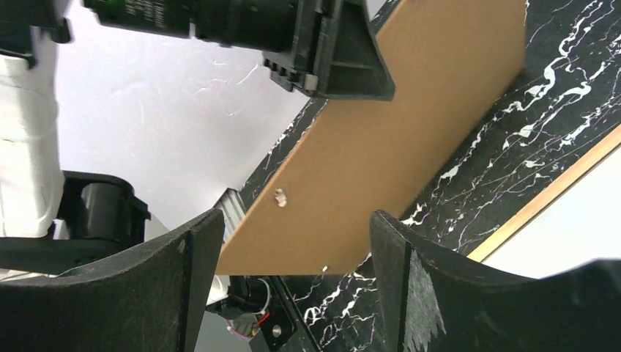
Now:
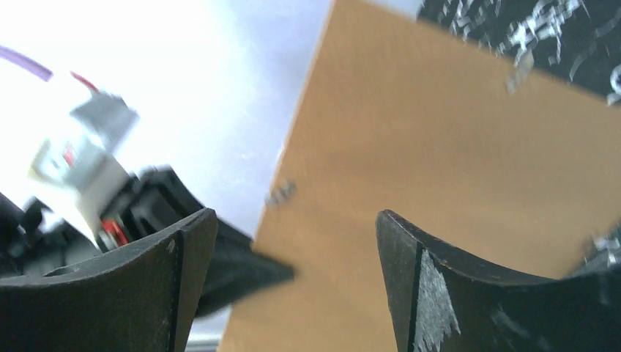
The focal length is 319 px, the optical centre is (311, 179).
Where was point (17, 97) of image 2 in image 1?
out of view
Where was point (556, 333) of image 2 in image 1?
on the gripper
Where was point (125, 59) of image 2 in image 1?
out of view
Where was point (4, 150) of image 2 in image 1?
out of view
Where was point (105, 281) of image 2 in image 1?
on the gripper
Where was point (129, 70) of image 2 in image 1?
out of view
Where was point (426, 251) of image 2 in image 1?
on the gripper
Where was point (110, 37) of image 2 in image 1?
out of view
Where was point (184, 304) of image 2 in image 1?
on the gripper
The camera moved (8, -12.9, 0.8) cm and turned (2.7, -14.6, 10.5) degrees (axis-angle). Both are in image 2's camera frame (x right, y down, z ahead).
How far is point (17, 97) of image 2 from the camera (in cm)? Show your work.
In image 1: out of view, so can't triangulate
Depth ≈ 47.3 cm
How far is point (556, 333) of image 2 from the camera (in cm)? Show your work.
In image 1: it moves with the camera, so can't triangulate
Depth ≈ 4.7 cm
